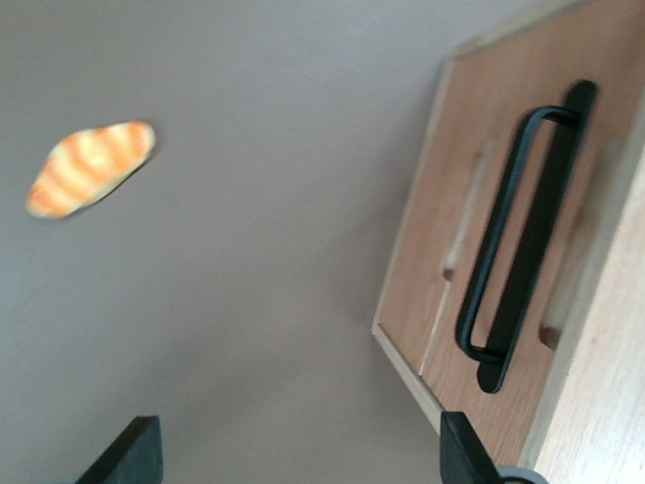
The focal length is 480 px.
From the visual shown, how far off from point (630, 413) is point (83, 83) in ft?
1.76

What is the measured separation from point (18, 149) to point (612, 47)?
0.53 metres

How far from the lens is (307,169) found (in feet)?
1.74

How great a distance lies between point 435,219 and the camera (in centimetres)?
45.4

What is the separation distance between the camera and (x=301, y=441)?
58.3 cm

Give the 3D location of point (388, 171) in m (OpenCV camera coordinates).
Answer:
(0.076, -0.080, 0.542)

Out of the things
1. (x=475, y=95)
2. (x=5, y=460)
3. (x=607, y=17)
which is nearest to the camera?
(x=607, y=17)

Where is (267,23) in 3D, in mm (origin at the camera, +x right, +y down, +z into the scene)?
(-57, -228, 499)

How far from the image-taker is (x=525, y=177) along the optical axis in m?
0.32

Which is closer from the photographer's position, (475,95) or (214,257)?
(475,95)

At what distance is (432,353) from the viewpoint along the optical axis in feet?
1.30

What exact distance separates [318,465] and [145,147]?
43.0cm

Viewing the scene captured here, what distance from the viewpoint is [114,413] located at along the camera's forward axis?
547 millimetres

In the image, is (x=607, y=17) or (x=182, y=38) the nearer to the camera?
(x=607, y=17)

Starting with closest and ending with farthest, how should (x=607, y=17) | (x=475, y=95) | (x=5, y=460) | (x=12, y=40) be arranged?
(x=607, y=17)
(x=475, y=95)
(x=12, y=40)
(x=5, y=460)

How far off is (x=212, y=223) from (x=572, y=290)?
0.38m

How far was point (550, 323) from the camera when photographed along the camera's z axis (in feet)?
0.88

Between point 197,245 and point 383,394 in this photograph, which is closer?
point 197,245

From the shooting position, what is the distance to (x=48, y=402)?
53.5cm

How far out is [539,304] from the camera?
0.28 metres

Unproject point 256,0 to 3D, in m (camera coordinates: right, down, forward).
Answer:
(-0.068, -0.250, 0.494)

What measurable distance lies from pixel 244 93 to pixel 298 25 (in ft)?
0.30

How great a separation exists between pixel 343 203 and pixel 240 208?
0.12 meters
